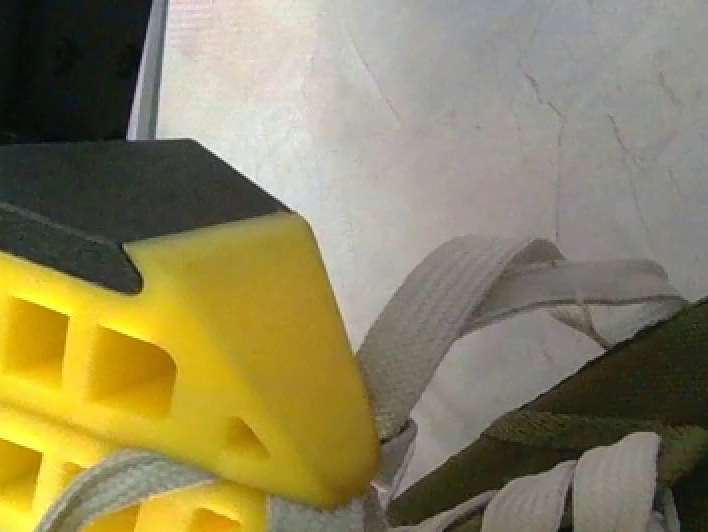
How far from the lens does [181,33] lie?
0.513m

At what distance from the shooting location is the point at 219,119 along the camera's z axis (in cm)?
41.6

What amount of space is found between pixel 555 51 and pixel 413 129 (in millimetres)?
58

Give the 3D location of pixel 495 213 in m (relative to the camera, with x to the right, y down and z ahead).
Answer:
(0.042, -0.016, 0.240)

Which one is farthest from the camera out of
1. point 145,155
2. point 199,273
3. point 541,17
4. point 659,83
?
point 541,17

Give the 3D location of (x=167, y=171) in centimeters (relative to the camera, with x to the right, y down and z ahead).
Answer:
(-2.6, -1.3, 10.9)

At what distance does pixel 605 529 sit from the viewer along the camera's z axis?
0.344ft

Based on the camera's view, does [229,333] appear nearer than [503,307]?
Yes

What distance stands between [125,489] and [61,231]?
31 millimetres

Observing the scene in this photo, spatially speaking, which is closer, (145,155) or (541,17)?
(145,155)

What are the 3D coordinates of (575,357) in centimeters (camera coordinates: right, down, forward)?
(5.5, 2.3, 19.9)

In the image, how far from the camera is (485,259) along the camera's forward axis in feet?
0.371

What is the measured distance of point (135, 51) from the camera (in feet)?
0.464

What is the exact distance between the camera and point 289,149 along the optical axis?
34.8cm

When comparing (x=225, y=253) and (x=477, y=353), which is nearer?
(x=225, y=253)

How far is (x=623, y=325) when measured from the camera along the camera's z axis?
0.155 metres

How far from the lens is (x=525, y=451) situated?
0.152 m

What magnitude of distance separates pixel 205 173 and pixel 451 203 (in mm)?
152

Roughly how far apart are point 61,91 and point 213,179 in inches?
1.61

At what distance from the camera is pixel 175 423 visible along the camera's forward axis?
3.51 inches

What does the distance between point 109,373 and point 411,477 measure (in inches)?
5.73

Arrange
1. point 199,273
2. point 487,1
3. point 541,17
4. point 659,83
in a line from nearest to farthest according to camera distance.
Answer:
point 199,273 < point 659,83 < point 541,17 < point 487,1
